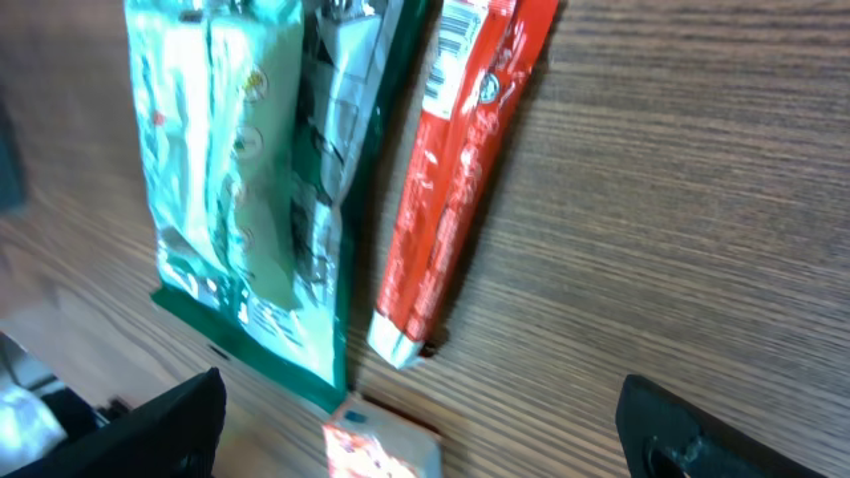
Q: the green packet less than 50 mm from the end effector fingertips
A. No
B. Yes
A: A
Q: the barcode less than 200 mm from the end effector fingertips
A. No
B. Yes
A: B
